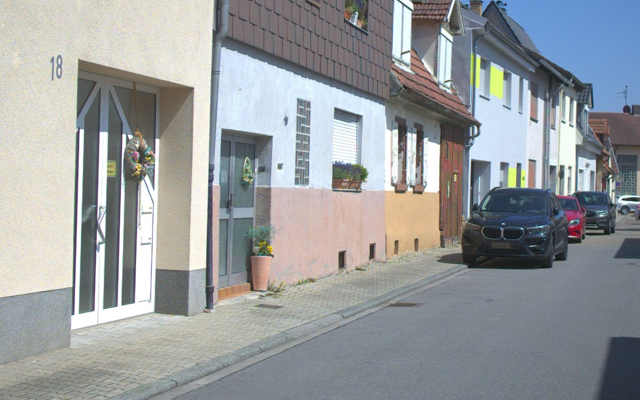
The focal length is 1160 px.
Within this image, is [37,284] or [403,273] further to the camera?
[403,273]

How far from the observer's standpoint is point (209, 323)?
12355 millimetres

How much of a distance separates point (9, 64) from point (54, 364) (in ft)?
7.90

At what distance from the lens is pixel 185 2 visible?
12.0 metres

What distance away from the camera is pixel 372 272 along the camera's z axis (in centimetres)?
1979

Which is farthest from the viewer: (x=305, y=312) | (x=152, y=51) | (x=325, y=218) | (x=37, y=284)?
(x=325, y=218)

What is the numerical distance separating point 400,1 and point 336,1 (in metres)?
4.75

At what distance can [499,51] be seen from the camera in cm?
3403

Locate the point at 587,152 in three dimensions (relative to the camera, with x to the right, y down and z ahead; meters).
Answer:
(12.98, -2.30, 56.36)

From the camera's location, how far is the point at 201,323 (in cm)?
1230

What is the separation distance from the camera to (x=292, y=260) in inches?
636

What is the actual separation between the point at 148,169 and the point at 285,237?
13.6ft

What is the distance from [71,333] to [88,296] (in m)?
1.18

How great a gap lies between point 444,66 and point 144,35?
743 inches

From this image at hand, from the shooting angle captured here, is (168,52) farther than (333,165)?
No

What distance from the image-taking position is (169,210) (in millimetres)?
12687

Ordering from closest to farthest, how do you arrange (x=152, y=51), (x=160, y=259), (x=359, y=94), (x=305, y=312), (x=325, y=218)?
(x=152, y=51) < (x=160, y=259) < (x=305, y=312) < (x=325, y=218) < (x=359, y=94)

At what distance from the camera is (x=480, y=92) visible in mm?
31815

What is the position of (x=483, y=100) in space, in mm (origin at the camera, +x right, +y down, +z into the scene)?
(4517, -2741, 32048)

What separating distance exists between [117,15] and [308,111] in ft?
21.4

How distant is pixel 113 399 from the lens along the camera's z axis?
27.2 feet

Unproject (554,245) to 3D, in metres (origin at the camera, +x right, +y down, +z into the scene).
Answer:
(4.64, 0.90, 22.94)

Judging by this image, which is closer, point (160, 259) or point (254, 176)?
point (160, 259)
